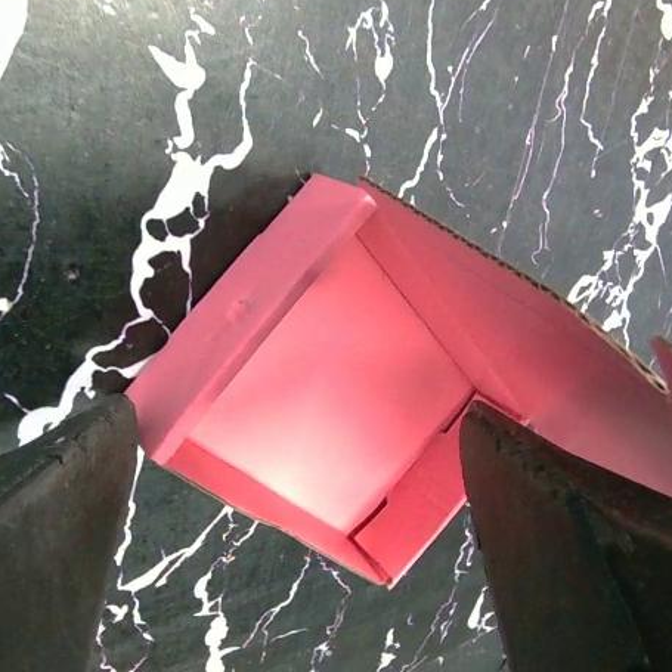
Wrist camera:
**Question:** Relative to where the hand is now, is the paper box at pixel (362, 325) left or right?
(a) right
(b) left
**Answer:** a

**Question:** Along the gripper's pointing direction, would the paper box lie beyond a 8.8 cm advance?
(a) Yes
(b) No
**Answer:** b

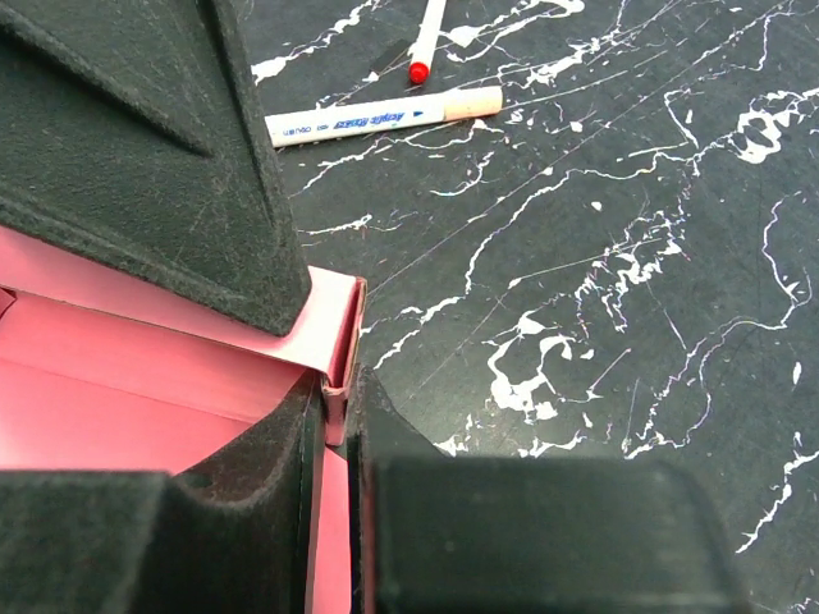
**Question:** Along the gripper's pointing direction, would the white pen at pixel (332, 122) lie beyond a 20 cm advance?
(a) No
(b) Yes
**Answer:** a

